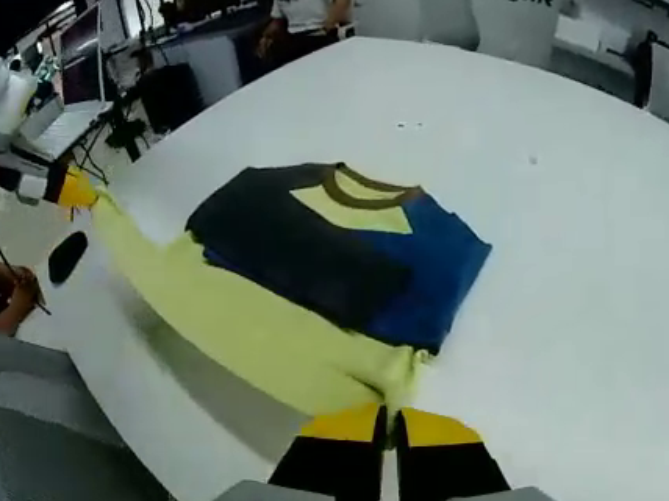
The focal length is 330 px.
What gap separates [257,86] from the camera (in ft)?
2.476

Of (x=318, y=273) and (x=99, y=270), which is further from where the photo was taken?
(x=99, y=270)

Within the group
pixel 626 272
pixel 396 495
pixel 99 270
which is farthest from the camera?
pixel 99 270

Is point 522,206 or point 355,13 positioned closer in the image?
point 522,206

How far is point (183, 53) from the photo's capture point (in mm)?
1943

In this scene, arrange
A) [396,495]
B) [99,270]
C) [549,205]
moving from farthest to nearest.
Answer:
[99,270], [549,205], [396,495]

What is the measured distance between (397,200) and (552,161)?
0.281 meters

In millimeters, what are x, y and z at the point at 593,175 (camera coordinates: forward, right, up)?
(400, 408, 126)

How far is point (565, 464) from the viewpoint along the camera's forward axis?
0.178 m

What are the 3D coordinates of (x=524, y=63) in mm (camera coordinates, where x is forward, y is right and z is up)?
(1890, 1370, 1446)

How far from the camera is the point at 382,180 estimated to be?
43.3cm

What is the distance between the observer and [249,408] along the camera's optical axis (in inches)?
10.26

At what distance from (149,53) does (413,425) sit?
3.253 m

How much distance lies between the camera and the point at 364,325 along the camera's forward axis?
0.294m

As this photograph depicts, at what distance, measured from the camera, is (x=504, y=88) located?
0.628m

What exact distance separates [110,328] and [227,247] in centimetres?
19.0

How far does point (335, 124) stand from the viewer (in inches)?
21.89

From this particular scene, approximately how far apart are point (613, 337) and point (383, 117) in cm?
49.5

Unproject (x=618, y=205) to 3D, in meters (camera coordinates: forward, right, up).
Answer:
(0.352, 0.415, 0.072)

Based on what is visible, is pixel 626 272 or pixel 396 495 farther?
pixel 626 272

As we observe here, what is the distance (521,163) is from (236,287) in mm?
433

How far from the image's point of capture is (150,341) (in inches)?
12.48

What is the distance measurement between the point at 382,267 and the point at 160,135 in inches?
114.16
